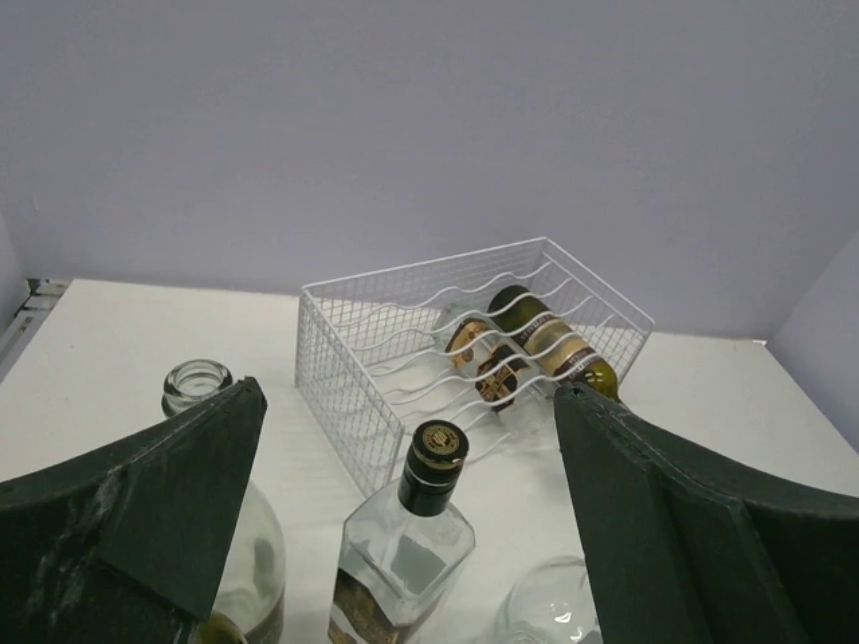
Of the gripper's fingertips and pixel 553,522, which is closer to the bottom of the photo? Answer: pixel 553,522
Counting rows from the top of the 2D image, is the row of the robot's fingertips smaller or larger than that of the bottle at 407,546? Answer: smaller
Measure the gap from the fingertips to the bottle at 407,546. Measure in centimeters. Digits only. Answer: 17.4
